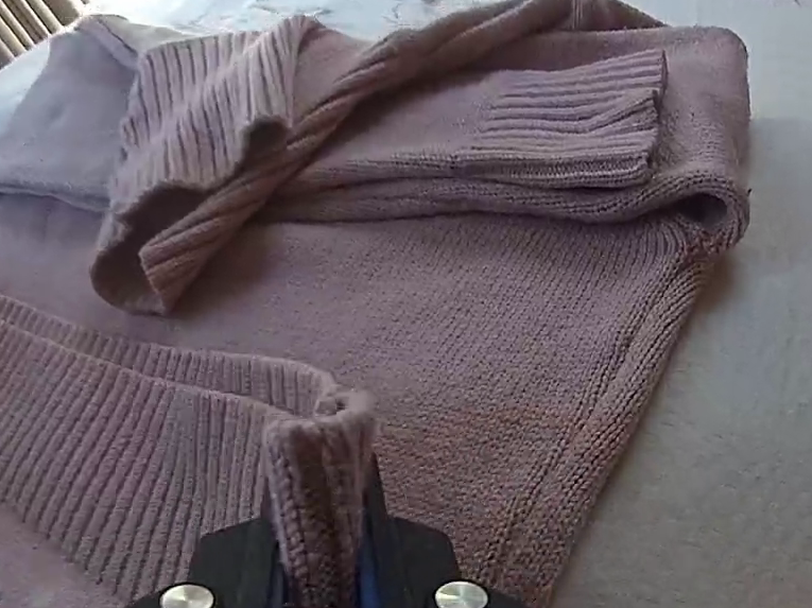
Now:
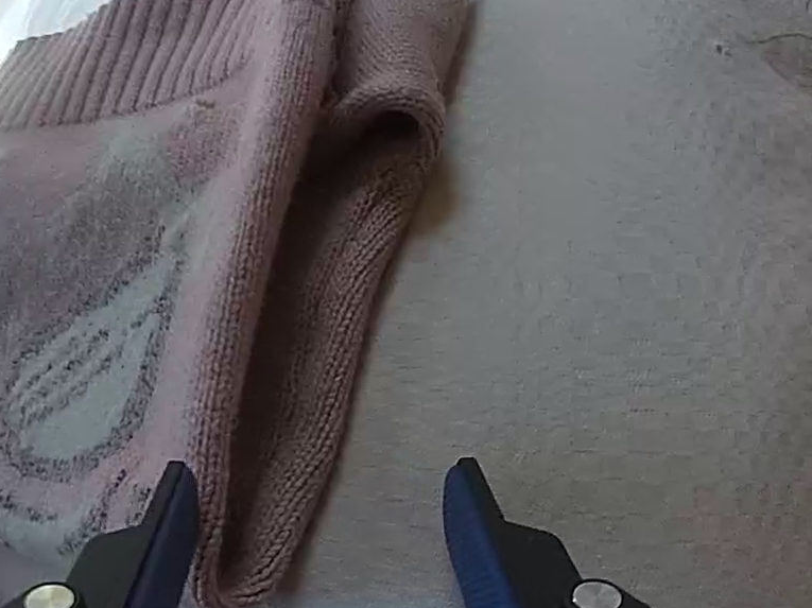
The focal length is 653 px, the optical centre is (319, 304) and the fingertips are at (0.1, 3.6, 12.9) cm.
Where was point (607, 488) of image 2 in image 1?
out of view
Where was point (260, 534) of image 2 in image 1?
[538, 527]
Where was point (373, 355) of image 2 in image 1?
[660, 396]
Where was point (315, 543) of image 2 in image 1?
[584, 546]
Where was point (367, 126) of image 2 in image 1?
[678, 202]
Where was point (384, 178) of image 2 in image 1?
[691, 252]
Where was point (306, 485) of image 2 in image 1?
[590, 491]
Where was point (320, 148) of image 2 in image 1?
[642, 206]
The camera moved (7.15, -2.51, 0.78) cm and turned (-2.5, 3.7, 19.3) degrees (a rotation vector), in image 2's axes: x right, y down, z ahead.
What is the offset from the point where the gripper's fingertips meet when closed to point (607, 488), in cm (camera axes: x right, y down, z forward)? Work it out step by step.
In image 1: out of view, so can't triangulate
Depth by eye ≈ 11.8 cm
Right of the camera ≈ 5.8 cm
Down from the camera ≈ 3.7 cm
Offset = (right, down, depth) − fingertips = (5.8, 3.7, 11.8) − (0.1, 3.6, 12.9) = (5.7, 0.1, -1.1) cm
Between the fingers? no
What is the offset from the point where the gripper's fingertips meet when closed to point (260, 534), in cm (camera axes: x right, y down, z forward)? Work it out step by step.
In image 1: (538, 527)
Lens distortion: too large to triangulate
Depth by eye ≈ 13.6 cm
Right of the camera ≈ -1.3 cm
Down from the camera ≈ 5.0 cm
Offset = (right, down, depth) − fingertips = (-1.3, 5.0, 13.6) − (0.1, 3.6, 12.9) = (-1.4, 1.4, 0.7) cm
Between the fingers? maybe
